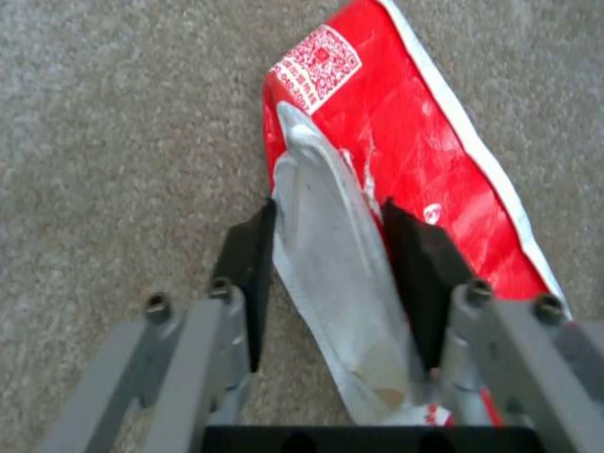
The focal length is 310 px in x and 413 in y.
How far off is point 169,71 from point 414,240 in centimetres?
11.2

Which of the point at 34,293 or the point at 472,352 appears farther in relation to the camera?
the point at 34,293

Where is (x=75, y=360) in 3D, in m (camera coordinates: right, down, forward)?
(-0.090, 0.040, 0.120)

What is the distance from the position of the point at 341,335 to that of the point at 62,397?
0.11m

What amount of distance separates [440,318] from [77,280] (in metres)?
0.13

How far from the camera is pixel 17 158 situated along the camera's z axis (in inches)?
4.74

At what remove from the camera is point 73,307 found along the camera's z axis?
121mm

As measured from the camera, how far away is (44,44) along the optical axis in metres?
0.12

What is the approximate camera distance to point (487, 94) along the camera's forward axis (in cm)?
17.2

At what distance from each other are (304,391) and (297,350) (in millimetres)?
14

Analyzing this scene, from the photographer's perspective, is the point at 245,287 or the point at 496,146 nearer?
the point at 245,287

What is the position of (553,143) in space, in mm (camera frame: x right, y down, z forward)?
(146, -36, 178)

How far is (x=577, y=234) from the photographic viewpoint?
177mm

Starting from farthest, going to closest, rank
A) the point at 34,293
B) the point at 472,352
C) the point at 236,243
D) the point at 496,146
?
1. the point at 496,146
2. the point at 34,293
3. the point at 236,243
4. the point at 472,352

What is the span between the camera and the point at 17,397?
0.12m

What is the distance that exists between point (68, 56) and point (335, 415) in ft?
0.53

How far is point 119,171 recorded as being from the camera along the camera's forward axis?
0.12m

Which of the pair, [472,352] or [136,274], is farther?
[136,274]

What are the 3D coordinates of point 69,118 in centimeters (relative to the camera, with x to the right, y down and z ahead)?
(-9.4, -3.3, 12.3)

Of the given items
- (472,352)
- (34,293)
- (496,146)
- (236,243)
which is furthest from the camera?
(496,146)

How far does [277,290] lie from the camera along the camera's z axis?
14.1 cm

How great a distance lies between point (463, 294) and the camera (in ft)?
0.25

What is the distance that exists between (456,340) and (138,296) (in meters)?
0.12
